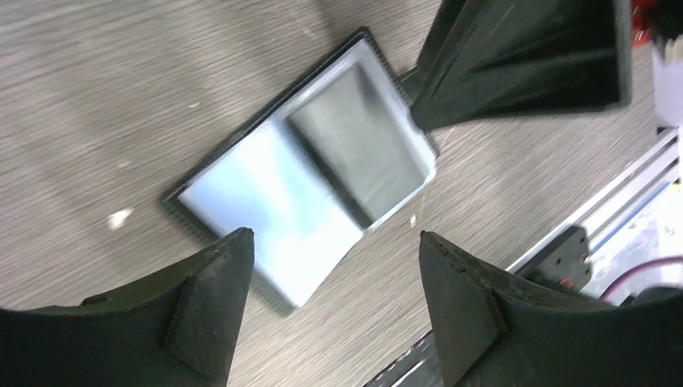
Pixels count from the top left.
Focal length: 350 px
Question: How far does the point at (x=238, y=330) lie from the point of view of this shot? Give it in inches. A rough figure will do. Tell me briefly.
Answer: Maybe 5 inches.

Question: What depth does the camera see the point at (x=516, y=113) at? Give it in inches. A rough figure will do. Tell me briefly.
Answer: 5 inches or so.

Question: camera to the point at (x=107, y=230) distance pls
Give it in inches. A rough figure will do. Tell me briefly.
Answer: 7 inches from the camera.

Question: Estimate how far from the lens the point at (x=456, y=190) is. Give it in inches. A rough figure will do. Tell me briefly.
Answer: It's roughly 11 inches from the lens.

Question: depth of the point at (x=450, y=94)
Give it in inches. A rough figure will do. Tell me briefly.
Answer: That's 6 inches.

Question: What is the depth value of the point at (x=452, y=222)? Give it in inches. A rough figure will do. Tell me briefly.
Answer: The depth is 11 inches.

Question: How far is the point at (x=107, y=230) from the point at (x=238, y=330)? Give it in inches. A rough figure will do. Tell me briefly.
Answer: Looks like 4 inches.

